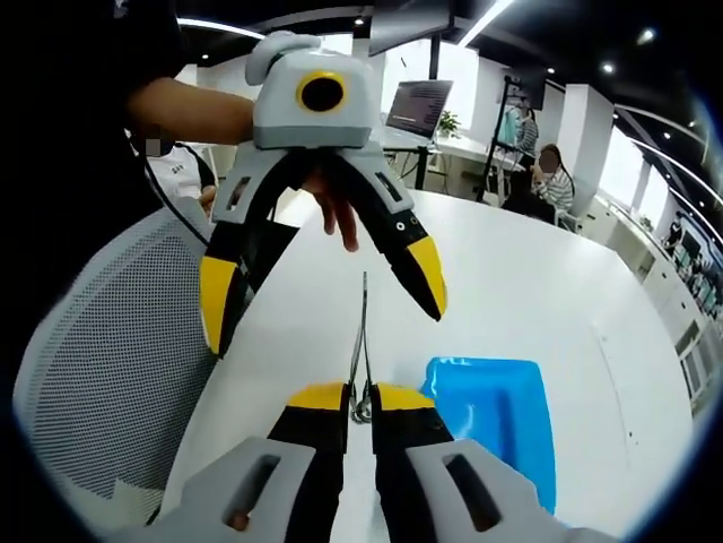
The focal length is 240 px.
Depth of the spot at pixel [219, 204] from the viewer? Measure in meters. Answer: 0.113 metres.
Depth of the spot at pixel [425, 247] from the viewer? Measure in meters. Answer: 0.141 metres.
Depth of the spot at pixel [225, 324] from the viewer? Measure in meters. Answer: 0.101 metres.
